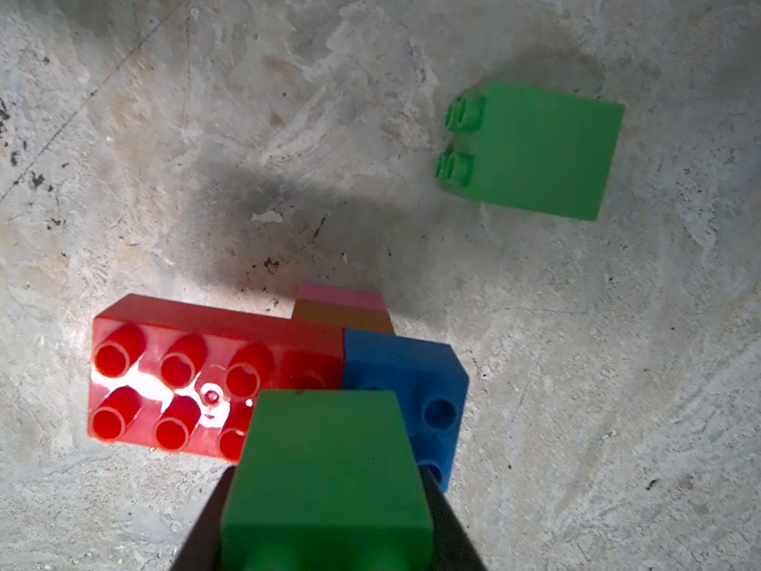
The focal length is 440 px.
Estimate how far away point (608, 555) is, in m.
0.182
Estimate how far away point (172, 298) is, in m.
0.169
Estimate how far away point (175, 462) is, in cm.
17.9
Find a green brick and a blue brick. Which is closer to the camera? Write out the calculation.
Green brick: at (328, 518), depth ≈ 6.3 cm
Blue brick: at (412, 367), depth ≈ 10.9 cm
Depths: 6.3 < 10.9
Closer: green brick
